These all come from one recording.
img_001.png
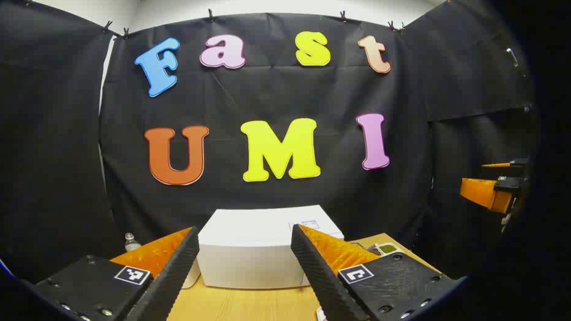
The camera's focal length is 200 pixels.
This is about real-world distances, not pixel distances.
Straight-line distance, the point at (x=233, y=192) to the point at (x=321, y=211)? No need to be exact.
38cm.
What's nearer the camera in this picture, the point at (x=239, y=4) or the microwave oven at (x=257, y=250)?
The microwave oven at (x=257, y=250).
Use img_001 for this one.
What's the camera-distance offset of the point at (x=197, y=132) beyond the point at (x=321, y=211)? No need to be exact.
11cm.
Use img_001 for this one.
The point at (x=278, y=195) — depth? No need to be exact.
86cm.
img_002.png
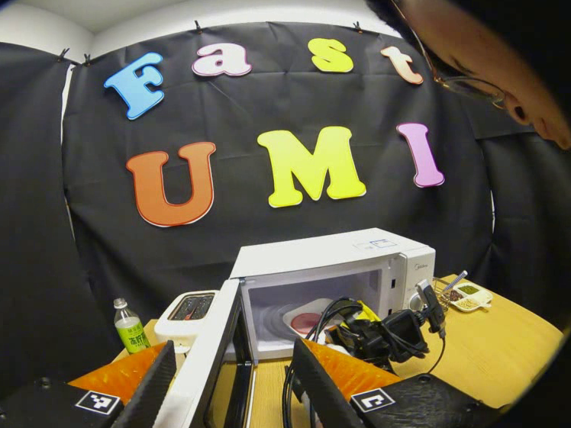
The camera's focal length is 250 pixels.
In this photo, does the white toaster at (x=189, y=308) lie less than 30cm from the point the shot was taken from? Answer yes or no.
No.
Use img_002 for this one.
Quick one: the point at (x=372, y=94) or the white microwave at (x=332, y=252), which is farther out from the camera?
The point at (x=372, y=94).
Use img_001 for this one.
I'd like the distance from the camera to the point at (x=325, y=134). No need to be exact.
87cm.
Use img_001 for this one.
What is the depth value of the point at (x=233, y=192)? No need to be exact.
82cm.
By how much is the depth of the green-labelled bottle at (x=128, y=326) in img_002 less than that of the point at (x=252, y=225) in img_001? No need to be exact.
19cm.
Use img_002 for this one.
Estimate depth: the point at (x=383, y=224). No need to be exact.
82cm.
